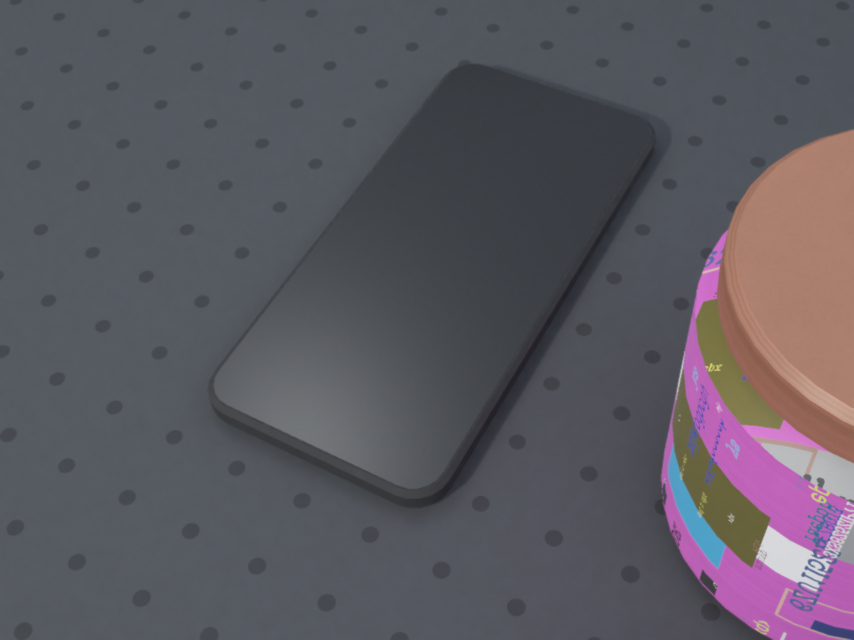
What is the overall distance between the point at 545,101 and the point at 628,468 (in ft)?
0.44

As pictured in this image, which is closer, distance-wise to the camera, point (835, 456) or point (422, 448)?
point (835, 456)

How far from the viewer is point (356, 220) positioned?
1.191 feet

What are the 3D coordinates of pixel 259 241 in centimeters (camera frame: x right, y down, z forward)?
(-5.2, -2.4, 37.1)

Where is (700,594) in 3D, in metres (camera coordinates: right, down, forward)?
(0.067, 0.068, 0.294)

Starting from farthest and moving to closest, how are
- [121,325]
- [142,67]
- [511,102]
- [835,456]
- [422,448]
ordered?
1. [142,67]
2. [511,102]
3. [121,325]
4. [422,448]
5. [835,456]

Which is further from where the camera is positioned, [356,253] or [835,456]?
[356,253]

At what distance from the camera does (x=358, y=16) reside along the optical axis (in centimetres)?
43.2

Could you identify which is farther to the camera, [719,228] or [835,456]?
[719,228]

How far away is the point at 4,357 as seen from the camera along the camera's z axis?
1.147 ft

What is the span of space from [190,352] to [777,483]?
17.9 cm

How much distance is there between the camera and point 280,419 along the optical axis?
1.056 ft

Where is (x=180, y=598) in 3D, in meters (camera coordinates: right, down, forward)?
(-0.062, 0.070, 0.301)

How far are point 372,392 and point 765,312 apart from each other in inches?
5.08

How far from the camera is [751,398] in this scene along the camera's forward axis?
233 millimetres

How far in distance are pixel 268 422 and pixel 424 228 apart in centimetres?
7.9

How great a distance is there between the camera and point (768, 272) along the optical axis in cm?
23.1

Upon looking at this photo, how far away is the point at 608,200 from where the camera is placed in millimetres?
362

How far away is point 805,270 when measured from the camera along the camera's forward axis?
0.23 meters

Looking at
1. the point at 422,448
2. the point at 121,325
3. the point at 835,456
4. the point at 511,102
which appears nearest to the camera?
the point at 835,456

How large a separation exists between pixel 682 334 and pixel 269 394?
0.388ft

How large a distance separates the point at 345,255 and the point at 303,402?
5.2cm

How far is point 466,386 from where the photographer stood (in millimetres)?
325
